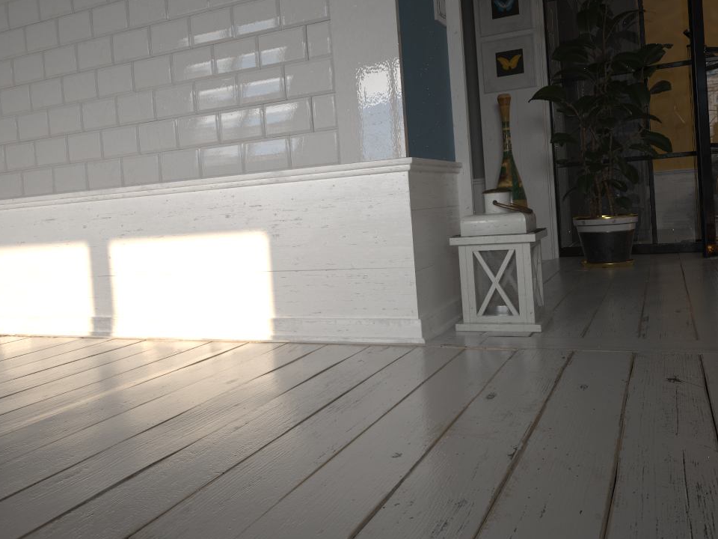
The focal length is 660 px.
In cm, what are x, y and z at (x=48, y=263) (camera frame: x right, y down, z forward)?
(-133, -2, 283)

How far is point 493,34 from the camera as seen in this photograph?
4493mm

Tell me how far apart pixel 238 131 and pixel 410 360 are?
3.38 feet

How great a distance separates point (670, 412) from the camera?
1.34 m

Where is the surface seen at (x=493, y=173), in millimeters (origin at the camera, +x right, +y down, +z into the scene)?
(947, -675, 4618)

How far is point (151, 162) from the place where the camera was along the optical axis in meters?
2.51

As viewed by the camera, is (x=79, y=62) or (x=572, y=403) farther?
(x=79, y=62)

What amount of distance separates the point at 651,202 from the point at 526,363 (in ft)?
10.0

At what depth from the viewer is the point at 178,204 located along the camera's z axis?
8.22 feet

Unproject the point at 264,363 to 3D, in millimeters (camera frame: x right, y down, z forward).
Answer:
(-286, 283, 2021)

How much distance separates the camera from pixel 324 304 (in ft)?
7.51

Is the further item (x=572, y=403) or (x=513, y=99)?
(x=513, y=99)

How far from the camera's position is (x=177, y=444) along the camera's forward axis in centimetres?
136

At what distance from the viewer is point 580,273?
366cm

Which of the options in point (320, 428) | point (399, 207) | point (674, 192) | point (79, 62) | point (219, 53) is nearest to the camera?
point (320, 428)

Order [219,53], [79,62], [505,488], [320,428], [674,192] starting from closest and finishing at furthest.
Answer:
[505,488] → [320,428] → [219,53] → [79,62] → [674,192]

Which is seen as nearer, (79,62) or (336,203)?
(336,203)

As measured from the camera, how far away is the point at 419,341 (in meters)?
2.13

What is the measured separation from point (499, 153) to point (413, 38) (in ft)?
8.25

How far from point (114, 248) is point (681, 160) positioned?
138 inches

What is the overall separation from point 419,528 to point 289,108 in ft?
5.26

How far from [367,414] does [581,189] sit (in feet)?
8.84

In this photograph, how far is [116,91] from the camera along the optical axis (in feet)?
8.34
